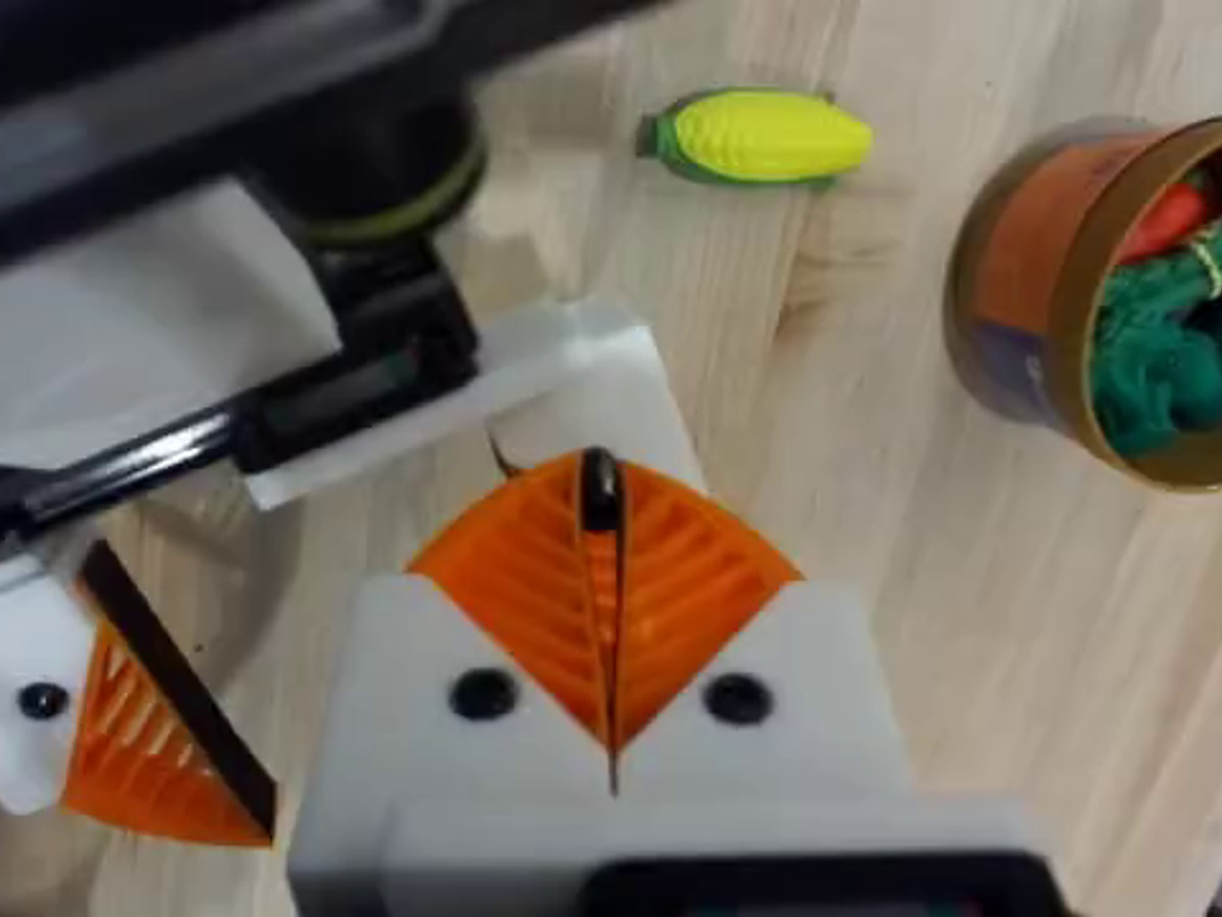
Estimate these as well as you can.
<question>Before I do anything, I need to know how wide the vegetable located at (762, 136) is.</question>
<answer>The estimated width of the vegetable located at (762, 136) is 1.4 inches.</answer>
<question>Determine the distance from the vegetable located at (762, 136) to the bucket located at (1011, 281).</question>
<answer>Between the vegetable located at (762, 136) and the bucket located at (1011, 281), the distance is 4.6 inches.</answer>
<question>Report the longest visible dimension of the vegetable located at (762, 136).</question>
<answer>In the real world, the longest dimension of the vegetable located at (762, 136) is about 3.5 inches.</answer>
